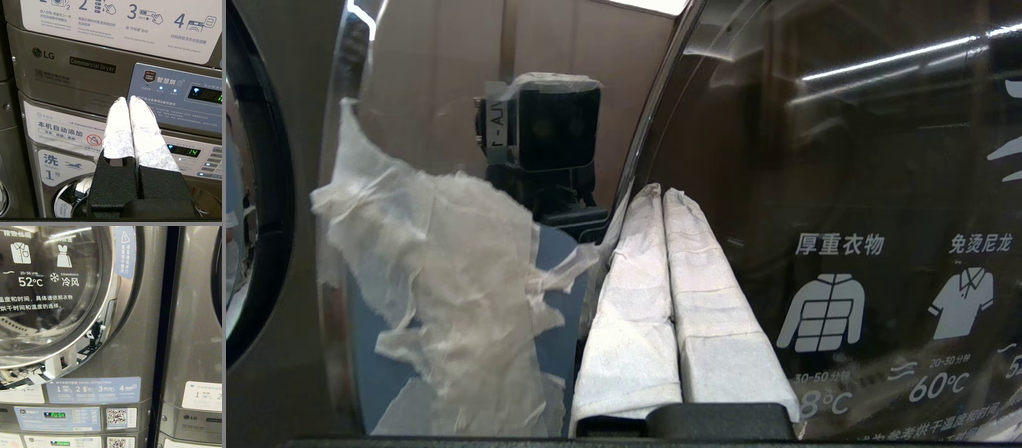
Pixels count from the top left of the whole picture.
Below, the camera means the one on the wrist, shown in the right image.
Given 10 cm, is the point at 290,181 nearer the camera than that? No
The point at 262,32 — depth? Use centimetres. It's roughly 30.5 cm from the lens.
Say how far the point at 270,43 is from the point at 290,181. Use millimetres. Approximately 107 mm.
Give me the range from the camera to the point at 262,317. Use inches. It's about 14.4 in away.
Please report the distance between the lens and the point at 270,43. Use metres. It's about 0.307 m away.
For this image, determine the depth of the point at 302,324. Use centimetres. It's roughly 36.7 cm from the lens.
